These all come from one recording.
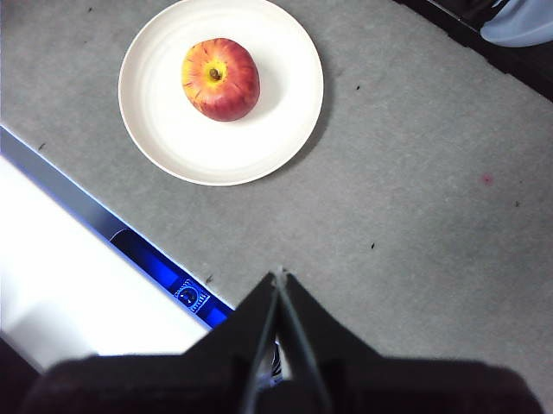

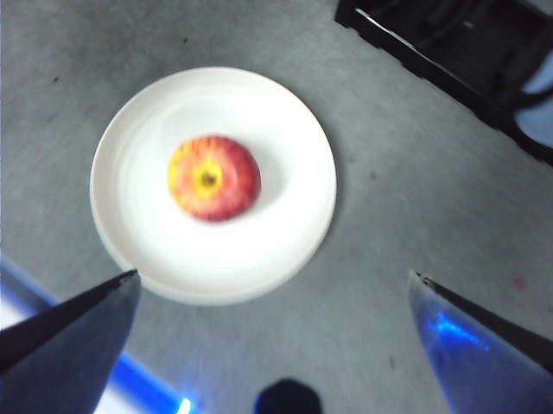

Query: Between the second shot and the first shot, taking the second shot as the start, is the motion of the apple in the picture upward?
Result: yes
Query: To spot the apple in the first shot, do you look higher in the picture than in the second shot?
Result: yes
